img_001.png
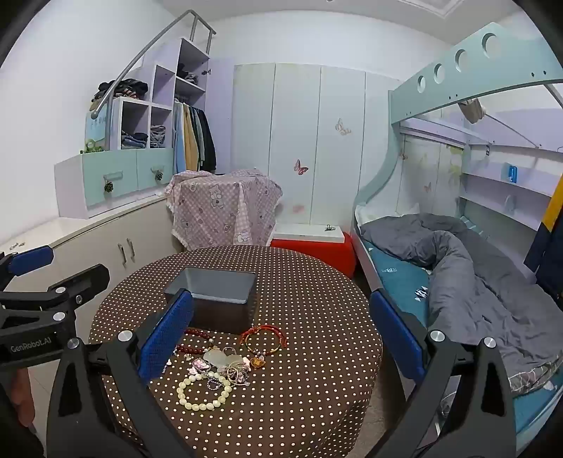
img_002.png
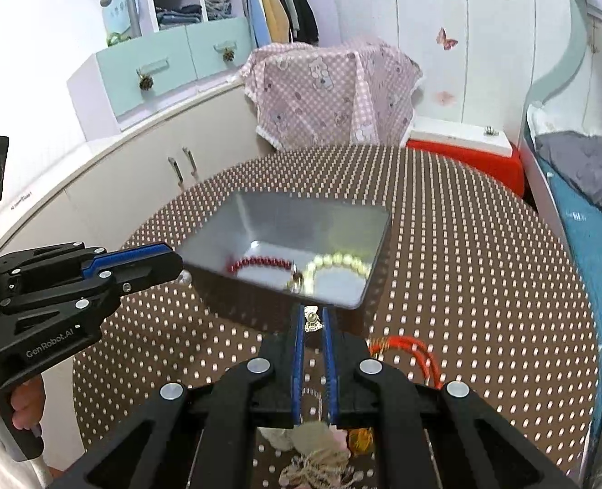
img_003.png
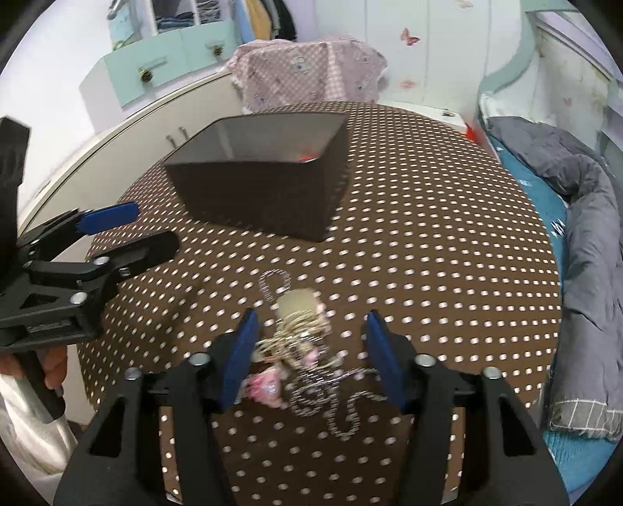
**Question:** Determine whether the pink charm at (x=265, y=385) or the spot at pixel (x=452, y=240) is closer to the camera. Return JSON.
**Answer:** {"result": "pink charm at (x=265, y=385)"}

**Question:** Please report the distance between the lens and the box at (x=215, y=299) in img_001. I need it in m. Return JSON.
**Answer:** {"result_m": 0.30}

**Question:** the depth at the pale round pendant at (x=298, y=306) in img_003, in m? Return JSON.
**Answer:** {"result_m": 0.14}

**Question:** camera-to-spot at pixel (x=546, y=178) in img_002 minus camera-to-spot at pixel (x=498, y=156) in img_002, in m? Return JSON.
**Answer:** {"result_m": -0.26}

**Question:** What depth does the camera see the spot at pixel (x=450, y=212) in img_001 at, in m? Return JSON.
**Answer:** {"result_m": 1.65}

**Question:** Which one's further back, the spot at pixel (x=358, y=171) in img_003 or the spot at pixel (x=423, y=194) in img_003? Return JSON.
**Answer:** {"result": "spot at pixel (x=358, y=171) in img_003"}

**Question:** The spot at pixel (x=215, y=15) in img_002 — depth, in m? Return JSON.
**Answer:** {"result_m": 0.84}

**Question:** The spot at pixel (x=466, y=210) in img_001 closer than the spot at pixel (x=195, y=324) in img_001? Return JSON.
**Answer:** {"result": false}

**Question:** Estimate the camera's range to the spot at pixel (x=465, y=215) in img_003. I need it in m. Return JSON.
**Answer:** {"result_m": 0.18}

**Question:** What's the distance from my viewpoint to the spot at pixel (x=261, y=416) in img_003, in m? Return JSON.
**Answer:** {"result_m": 0.11}

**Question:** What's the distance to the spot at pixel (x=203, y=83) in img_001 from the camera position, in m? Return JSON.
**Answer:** {"result_m": 1.50}

